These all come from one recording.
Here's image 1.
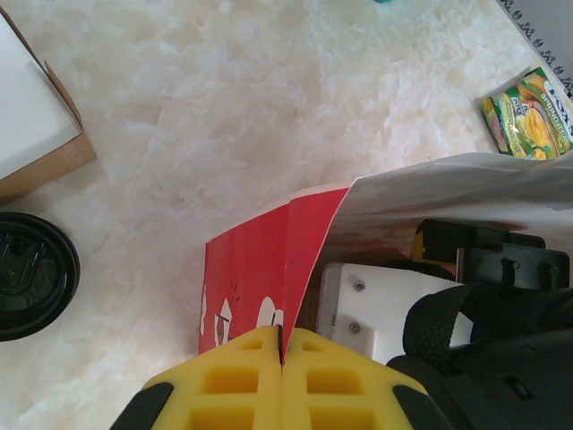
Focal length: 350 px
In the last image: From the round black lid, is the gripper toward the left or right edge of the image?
Right
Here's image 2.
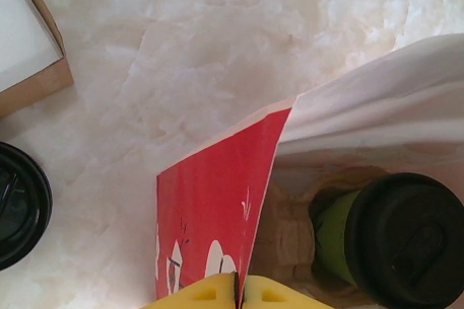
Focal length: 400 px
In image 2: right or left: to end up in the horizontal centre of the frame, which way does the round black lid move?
Left
